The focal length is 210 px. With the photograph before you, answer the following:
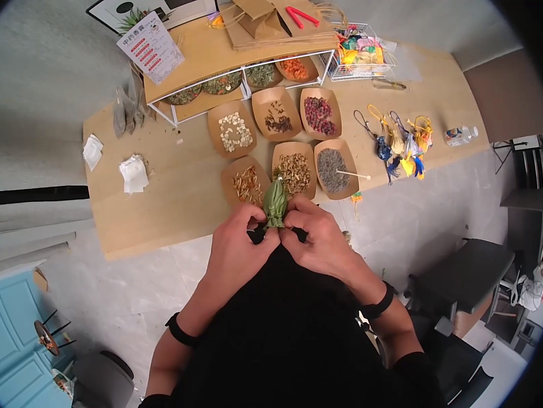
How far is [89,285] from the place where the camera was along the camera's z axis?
125.7cm

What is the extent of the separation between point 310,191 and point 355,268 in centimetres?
35.2

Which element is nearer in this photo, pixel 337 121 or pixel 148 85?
pixel 148 85

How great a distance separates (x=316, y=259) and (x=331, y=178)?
391mm

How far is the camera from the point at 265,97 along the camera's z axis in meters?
0.583

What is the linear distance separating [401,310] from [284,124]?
55.9cm

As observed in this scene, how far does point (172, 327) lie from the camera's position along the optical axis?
250 mm

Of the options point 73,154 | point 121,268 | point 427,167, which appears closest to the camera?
point 73,154

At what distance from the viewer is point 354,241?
1512mm

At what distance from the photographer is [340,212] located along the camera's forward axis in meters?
1.391

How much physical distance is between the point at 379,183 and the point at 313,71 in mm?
415

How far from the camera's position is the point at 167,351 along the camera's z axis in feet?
0.763

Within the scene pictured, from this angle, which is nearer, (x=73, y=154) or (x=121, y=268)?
(x=73, y=154)

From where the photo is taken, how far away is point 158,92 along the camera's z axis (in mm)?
392

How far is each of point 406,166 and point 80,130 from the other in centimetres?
129.2

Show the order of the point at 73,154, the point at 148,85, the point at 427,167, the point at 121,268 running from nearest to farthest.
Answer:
the point at 148,85, the point at 73,154, the point at 427,167, the point at 121,268

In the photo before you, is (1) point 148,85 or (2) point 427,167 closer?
(1) point 148,85

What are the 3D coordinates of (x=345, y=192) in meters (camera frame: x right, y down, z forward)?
(0.225, -0.036, 0.601)

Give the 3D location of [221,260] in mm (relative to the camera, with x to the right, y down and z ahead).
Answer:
(-63, 71, 252)

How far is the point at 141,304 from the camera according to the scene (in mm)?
1319

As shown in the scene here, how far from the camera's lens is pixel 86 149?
0.547 meters

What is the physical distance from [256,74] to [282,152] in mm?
271

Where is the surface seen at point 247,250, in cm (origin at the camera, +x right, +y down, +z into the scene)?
(-2.9, 5.8, 25.3)
